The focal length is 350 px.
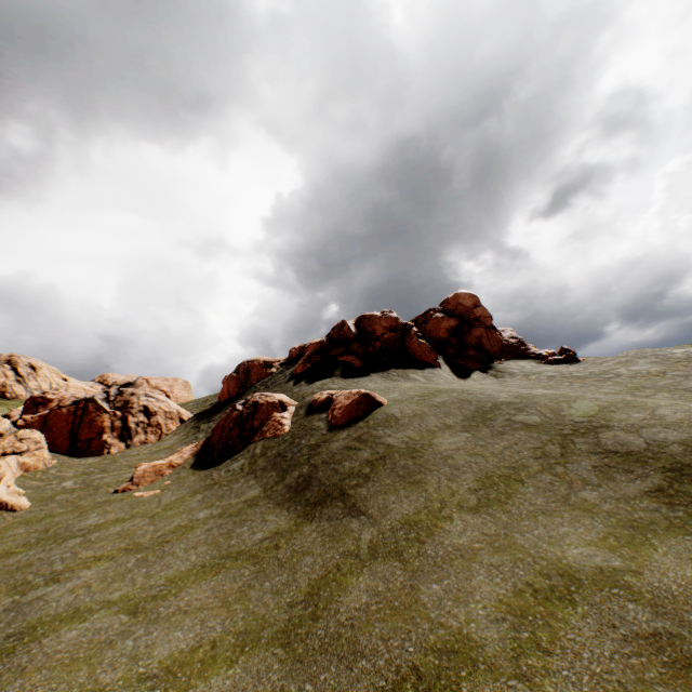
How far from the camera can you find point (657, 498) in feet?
30.9

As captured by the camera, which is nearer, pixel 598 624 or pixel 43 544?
pixel 598 624

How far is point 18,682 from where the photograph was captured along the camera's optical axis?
6.73 m

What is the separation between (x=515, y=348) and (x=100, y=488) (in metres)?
34.2

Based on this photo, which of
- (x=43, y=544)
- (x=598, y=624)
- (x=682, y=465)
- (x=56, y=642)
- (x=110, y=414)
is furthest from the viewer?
(x=110, y=414)

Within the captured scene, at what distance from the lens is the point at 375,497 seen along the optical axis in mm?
10977

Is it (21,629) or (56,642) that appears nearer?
(56,642)

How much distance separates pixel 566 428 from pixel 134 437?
98.8ft

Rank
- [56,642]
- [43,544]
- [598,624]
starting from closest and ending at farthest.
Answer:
[598,624], [56,642], [43,544]

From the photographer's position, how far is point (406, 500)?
1061cm

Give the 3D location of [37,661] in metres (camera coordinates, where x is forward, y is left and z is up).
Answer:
(7.23, 6.45, -6.59)

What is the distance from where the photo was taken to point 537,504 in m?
9.91

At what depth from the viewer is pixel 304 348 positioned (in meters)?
32.3

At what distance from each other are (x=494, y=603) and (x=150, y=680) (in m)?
6.77

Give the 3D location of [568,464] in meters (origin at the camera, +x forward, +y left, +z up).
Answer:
(11.53, -7.41, -3.95)

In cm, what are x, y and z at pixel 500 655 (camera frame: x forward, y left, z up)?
(585, -260, -524)

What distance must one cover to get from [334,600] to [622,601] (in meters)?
5.64

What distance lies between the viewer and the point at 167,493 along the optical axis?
16.3m

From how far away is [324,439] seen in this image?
15680 mm

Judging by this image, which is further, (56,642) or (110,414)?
(110,414)

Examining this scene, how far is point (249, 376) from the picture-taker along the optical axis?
33.7 m

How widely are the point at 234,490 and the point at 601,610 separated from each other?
12.8 meters

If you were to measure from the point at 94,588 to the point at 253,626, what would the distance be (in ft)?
18.0
